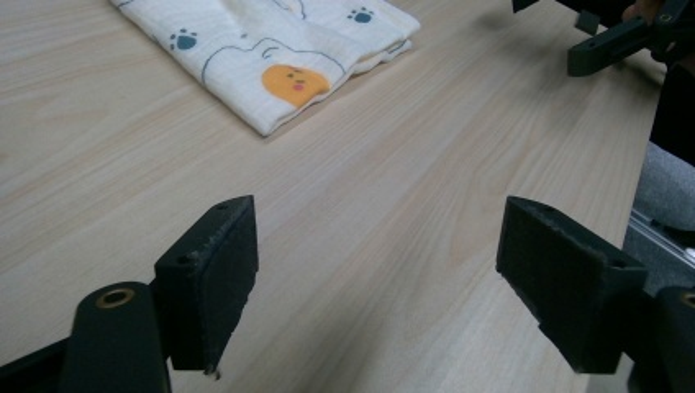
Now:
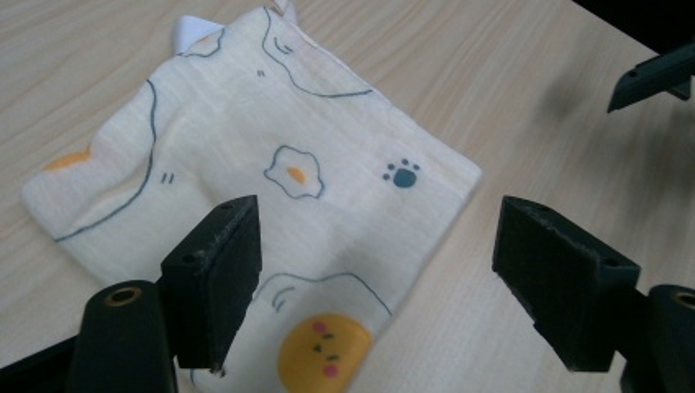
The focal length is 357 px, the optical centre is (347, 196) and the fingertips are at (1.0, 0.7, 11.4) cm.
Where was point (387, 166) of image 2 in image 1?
[351, 11]
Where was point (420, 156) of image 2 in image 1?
[375, 8]
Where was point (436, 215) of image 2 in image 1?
[382, 36]
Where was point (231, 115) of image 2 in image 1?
out of view
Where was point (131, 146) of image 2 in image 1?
out of view
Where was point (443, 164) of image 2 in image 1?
[392, 15]
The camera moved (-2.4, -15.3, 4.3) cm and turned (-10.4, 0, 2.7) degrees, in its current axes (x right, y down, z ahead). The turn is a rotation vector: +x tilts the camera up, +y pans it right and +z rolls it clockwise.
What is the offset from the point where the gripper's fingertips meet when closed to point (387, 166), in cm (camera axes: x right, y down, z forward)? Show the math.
Same point in image 1: (351, 11)
Lens distortion: small
Without the rotation = (351, 11) rotated by (10.4, 0, -2.7) degrees = (340, -81)
Shift in y = -81 - 166 = -247 px
Pixels from centre = -81 - 196 = -277 px
Depth = (focal length * move down - pixels from centre * move ahead) / shift = (357 * (-15.3) - (-277) * 4.3) / (-247) = (-5462.1 - (-1191.1)) / (-247) = -4271 / (-247) = 17.3 cm
Right of the camera = (x - centre x) * depth / focal length = (387 - 347) * 17.3 / 357 = 1.9 cm
Down from the camera = (y - centre y) * depth / focal length = (166 - 196) * 17.3 / 357 = -1.5 cm
From the fingertips = (right, down, depth) - fingertips = (1.9, -1.5, 17.3) - (1.0, 0.7, 11.4) = (0.9, -2.2, 5.9) cm
Would closing now pinch that exact spot? no
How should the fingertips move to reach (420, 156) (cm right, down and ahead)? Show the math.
Same point in image 1: (375, 8)
Lens distortion: small
Without the rotation = (375, 8) rotated by (10.4, 0, -2.7) degrees = (367, -86)
Shift in y = -86 - 156 = -242 px
Pixels from centre = -86 - 196 = -282 px
Depth = (focal length * move down - pixels from centre * move ahead) / shift = (357 * (-15.3) - (-282) * 4.3) / (-242) = (-5462.1 - (-1212.6)) / (-242) = -4249.5 / (-242) = 17.6 cm
Right of the camera = (x - centre x) * depth / focal length = (420 - 347) * 17.6 / 357 = 3.6 cm
Down from the camera = (y - centre y) * depth / focal length = (156 - 196) * 17.6 / 357 = -2.0 cm
From the fingertips = (right, down, depth) - fingertips = (3.6, -2.0, 17.6) - (1.0, 0.7, 11.4) = (2.6, -2.7, 6.2) cm
Would closing now pinch that exact spot? no
